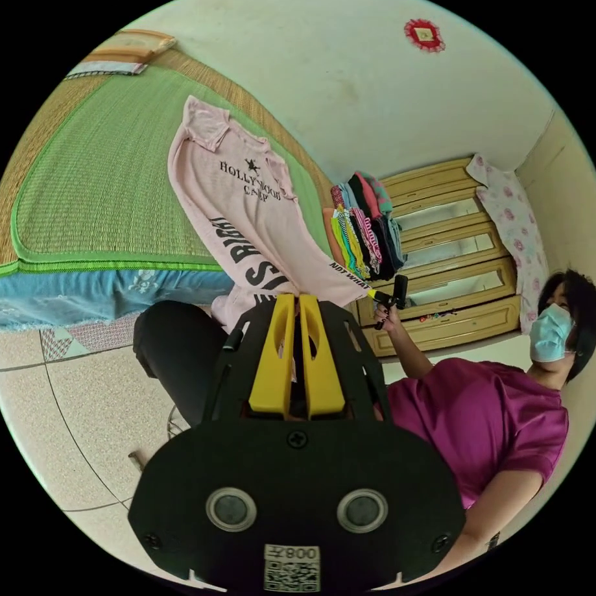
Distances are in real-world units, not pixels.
d(the spot at pixel 154,271, the spot at pixel 449,299):
2.6 m
depth to the spot at pixel 458,347:
1.8 m
larger camera distance the spot at pixel 449,299 or the spot at pixel 274,440:
The spot at pixel 449,299
camera proximity the spot at pixel 325,192 vs the spot at pixel 399,187:
The spot at pixel 325,192
which nearer the spot at pixel 154,271 or the spot at pixel 325,397:
The spot at pixel 325,397
